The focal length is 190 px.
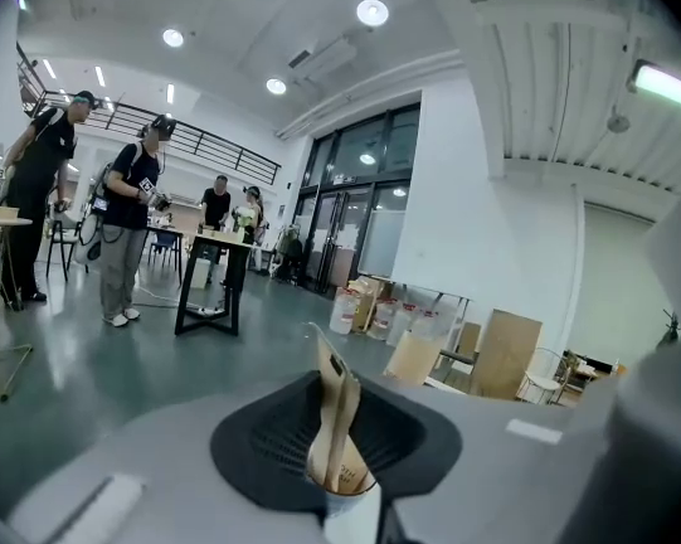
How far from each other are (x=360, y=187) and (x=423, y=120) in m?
1.815

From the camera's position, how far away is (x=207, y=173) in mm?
4373

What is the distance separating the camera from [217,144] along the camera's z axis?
4.320m

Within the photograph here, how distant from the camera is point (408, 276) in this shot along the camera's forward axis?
2715 millimetres

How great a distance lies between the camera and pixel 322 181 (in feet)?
15.818

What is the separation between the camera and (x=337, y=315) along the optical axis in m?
2.197

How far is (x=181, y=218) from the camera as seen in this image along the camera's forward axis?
418.9cm

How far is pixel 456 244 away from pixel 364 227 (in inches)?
73.21

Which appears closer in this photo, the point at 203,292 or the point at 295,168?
the point at 203,292

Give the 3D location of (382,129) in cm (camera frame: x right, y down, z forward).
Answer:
(99.9, -337.0, 387.0)

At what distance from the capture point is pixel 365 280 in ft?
9.112

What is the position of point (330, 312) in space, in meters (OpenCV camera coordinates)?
(-0.159, 0.653, 2.971)

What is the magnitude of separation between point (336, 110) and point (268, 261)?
473.3 centimetres

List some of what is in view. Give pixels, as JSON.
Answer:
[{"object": "leaning toothbrush", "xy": [331, 416]}]

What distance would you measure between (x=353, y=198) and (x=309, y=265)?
1940mm

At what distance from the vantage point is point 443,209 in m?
2.478

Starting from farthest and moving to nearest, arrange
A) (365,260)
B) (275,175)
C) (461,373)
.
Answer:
(275,175) → (365,260) → (461,373)

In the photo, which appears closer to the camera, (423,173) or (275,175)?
(423,173)
